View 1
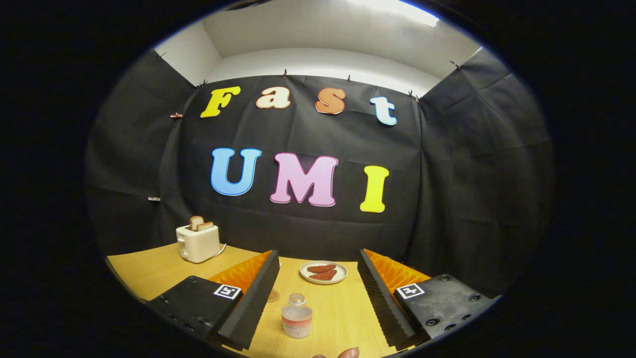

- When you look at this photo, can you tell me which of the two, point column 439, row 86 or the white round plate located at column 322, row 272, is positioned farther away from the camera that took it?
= point column 439, row 86
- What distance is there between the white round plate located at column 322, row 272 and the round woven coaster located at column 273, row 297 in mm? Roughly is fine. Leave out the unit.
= 268
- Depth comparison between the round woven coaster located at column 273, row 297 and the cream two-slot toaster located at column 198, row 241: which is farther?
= cream two-slot toaster
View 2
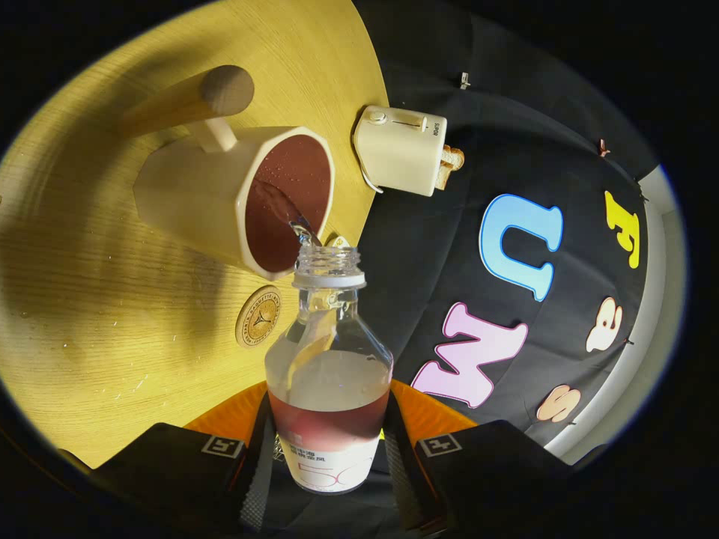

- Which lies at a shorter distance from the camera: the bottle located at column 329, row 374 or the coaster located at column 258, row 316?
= bottle
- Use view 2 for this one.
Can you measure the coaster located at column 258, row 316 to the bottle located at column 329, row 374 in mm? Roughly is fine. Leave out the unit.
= 212
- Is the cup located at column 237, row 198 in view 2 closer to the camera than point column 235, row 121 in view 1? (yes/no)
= Yes
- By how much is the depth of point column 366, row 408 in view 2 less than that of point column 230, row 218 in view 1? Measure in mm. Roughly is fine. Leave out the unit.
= 705
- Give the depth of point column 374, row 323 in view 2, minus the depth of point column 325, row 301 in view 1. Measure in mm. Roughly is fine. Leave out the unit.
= 325
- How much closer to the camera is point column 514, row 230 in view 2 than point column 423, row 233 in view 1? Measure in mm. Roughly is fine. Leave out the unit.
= 169
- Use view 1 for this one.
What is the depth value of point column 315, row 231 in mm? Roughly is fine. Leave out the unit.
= 818
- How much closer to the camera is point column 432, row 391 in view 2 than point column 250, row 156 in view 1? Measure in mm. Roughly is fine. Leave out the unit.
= 191
